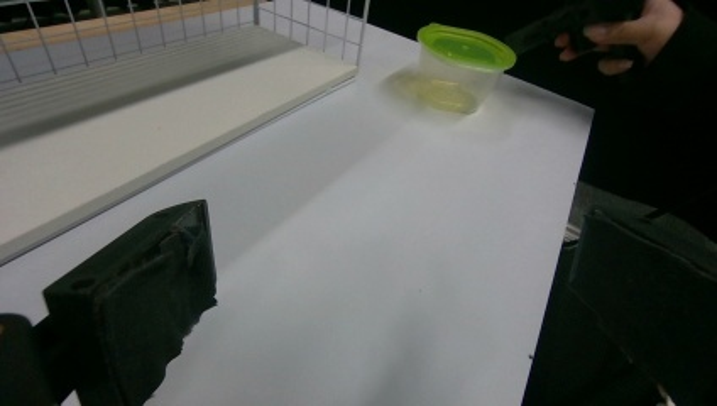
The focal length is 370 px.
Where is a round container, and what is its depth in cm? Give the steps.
Pixel: (464, 63)
Endpoints: (419, 63), (497, 77)
Apparent size = √((497 − 419)² + (77 − 63)²) = 79 px
Actual size ≈ 8.0 cm
Depth = focal length × actual size / apparent size = 370 × 8.0 / 79 = 37.5 cm
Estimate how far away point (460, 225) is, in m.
0.268
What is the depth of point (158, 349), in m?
0.066
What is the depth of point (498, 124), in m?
0.396
